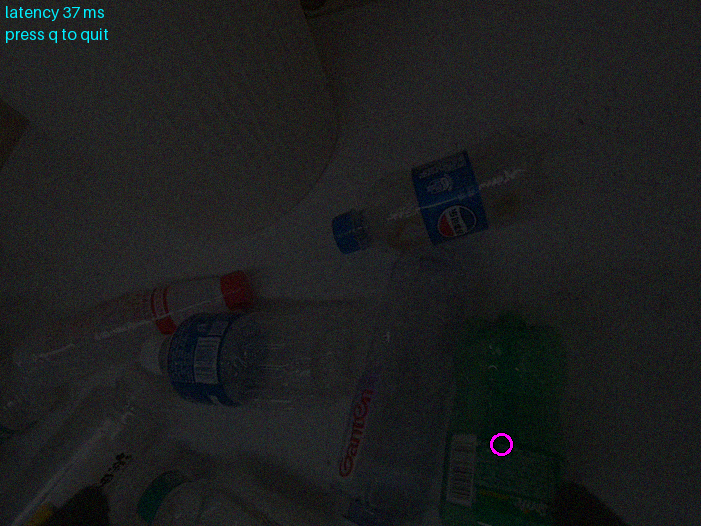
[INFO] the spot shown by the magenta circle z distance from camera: 220 mm
